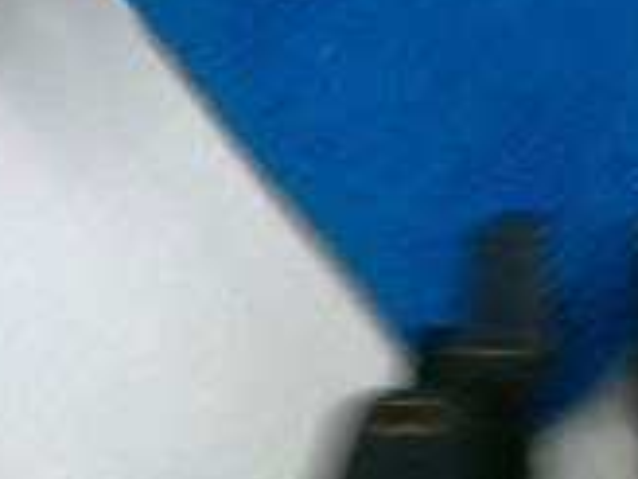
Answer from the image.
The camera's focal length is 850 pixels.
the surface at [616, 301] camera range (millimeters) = 93
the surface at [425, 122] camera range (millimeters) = 133
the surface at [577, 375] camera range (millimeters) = 93
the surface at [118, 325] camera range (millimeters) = 165
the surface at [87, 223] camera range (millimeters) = 182
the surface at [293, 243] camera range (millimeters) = 155
